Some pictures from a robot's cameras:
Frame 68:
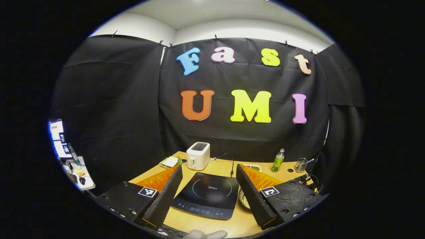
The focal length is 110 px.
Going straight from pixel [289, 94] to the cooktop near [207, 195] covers 967 millimetres.
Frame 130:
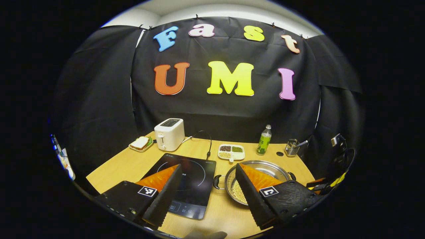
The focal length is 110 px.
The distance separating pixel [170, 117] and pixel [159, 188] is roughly 756 millimetres.
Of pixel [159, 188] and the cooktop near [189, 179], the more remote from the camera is the cooktop near [189, 179].
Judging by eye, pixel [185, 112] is 754 millimetres from the camera.
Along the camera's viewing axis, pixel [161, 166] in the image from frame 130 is 368 millimetres out.
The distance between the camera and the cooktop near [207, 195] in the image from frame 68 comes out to 357 millimetres.
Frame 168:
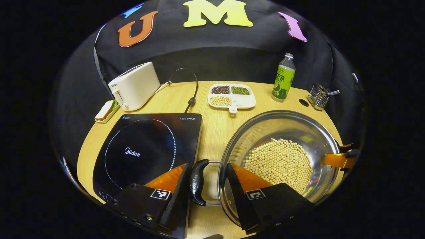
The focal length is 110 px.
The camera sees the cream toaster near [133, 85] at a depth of 267 millimetres.
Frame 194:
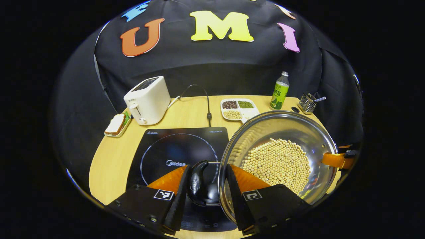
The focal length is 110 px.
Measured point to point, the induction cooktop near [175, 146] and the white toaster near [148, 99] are 201 millimetres apart.
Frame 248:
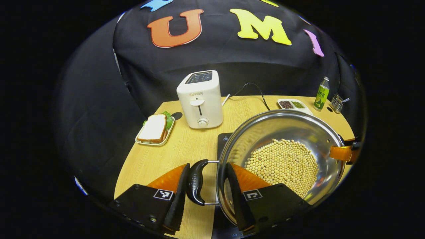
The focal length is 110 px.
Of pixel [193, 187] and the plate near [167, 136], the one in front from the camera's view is pixel [193, 187].
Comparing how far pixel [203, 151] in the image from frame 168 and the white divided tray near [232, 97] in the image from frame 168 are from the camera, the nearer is pixel [203, 151] in the image from frame 168.
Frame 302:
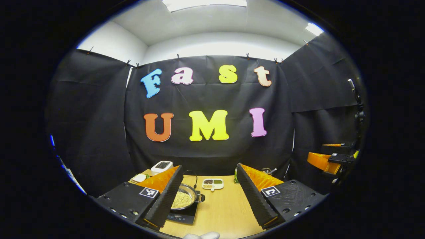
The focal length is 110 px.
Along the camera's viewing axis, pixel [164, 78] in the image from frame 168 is 483 millimetres out.
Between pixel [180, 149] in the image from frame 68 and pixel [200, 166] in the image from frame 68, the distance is 402 millimetres.
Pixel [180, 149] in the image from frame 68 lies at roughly 950 millimetres from the camera.
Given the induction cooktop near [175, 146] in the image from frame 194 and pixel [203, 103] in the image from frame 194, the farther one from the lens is pixel [203, 103] in the image from frame 194.
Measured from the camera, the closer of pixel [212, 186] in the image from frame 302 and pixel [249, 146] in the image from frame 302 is pixel [212, 186] in the image from frame 302.
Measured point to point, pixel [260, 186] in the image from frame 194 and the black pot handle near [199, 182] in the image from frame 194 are 77 millimetres apart.
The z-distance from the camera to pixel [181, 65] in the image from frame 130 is 662 millimetres.
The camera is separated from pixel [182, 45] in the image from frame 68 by 858 millimetres.
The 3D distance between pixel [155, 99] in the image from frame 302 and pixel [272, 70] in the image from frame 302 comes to 1273 millimetres.
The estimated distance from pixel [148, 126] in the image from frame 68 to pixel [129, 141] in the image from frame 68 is 241 millimetres.
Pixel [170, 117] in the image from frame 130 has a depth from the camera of 775 millimetres.
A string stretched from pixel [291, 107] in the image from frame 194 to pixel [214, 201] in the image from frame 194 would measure 547 millimetres.
